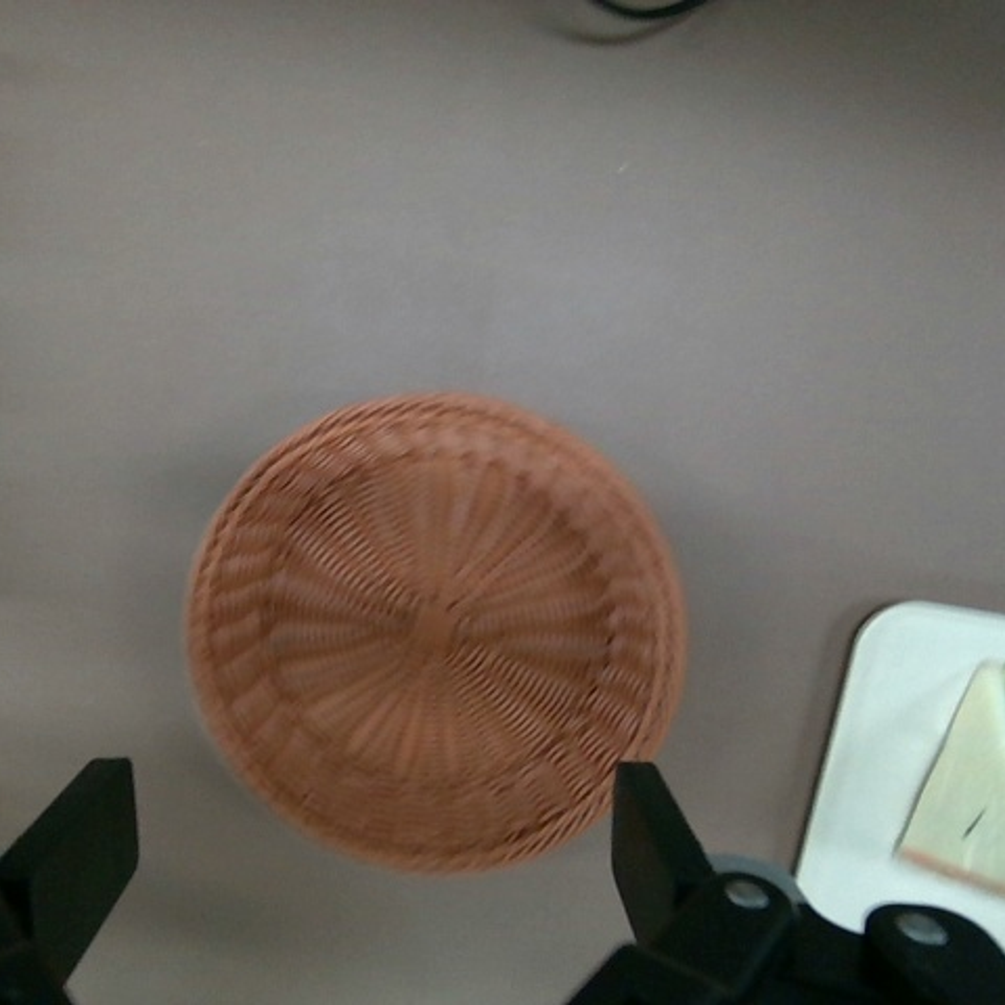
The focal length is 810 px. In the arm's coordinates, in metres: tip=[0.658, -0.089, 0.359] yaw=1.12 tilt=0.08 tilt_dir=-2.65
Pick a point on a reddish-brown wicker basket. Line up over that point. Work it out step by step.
Reddish-brown wicker basket: at (436, 631)
Where the gripper would land: (453, 530)
Error right in the image ≈ -0.011 m
Error up in the image ≈ -0.064 m
Image right, in the arm's axes = (cos(yaw), sin(yaw)) = (cos(1.12), sin(1.12)) = (0.436, 0.900)
Image up, in the arm's axes = (-sin(yaw), cos(yaw)) = (-0.900, 0.436)
Move = error right · image right + error up · image up = -0.011 · (0.436, 0.900) + (-0.064) · (-0.900, 0.436) = (0.053, -0.038) m
Goal = tip + move = (0.658, -0.089) + (0.053, -0.038) = (0.711, -0.127) m
Length of the move = √(0.053² + (-0.038)²) = 0.065 m
Lined up before moving (within 0.02 m)? 0.065 ≥ 0.02, so no
